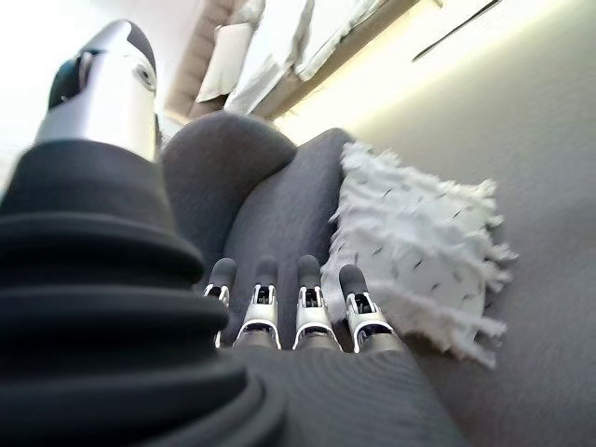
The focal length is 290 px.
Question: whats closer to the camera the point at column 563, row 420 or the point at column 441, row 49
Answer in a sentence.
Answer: Of the point at column 563, row 420 and the point at column 441, row 49, nearest the camera position is the point at column 563, row 420.

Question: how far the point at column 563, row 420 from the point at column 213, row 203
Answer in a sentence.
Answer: Measured point to point, the point at column 563, row 420 and the point at column 213, row 203 are 41.8 in apart.

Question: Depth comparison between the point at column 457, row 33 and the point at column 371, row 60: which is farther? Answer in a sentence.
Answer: Of the point at column 457, row 33 and the point at column 371, row 60, the one with the larger depth is the point at column 371, row 60.

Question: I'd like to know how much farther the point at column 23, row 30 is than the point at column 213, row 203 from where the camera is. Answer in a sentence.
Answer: The point at column 23, row 30 is more remote from the camera than the point at column 213, row 203 by 26.8 in.

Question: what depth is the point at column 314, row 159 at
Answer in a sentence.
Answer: The point at column 314, row 159 lies at roughly 31.8 in from the camera.

